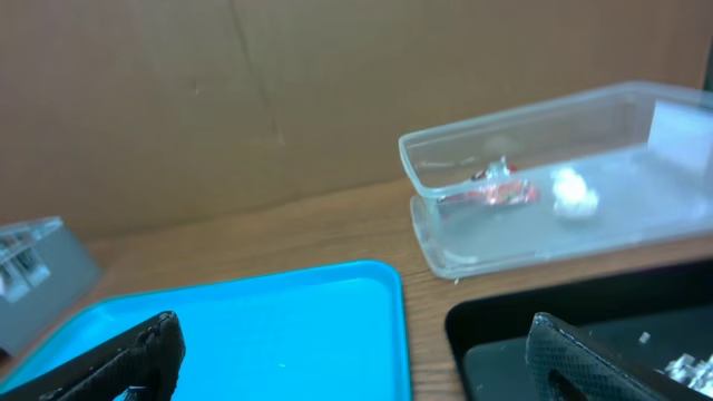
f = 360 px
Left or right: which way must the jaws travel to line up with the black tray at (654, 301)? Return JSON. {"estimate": "right"}
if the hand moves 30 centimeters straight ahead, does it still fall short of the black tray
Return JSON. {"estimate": false}
